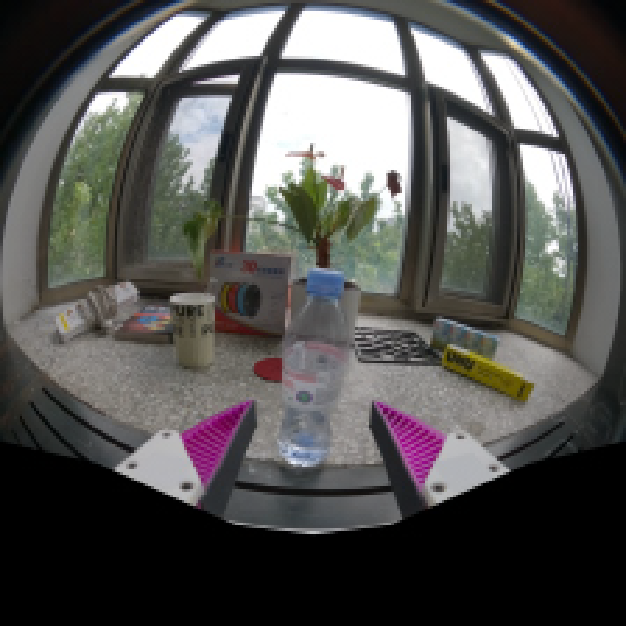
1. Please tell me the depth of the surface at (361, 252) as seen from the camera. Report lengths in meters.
0.939 m from the camera.
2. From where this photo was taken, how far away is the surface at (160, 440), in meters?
About 0.085 m from the camera.
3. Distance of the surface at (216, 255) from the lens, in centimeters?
About 56.8 cm.
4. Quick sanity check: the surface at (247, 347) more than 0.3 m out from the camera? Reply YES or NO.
YES
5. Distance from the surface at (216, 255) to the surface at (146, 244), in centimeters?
Around 56.4 cm.
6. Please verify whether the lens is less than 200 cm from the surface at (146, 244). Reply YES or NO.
YES
